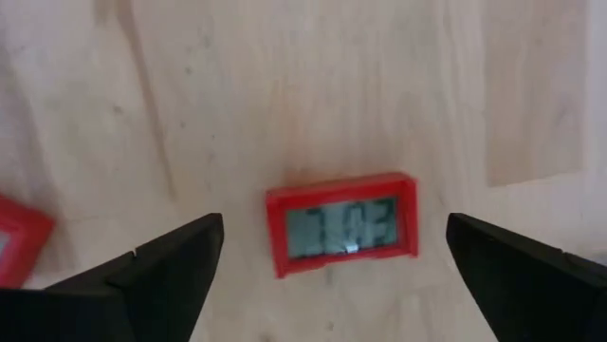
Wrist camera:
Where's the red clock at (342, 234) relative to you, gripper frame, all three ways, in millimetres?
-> 3 millimetres to the right; 5 millimetres down; 3 millimetres forward
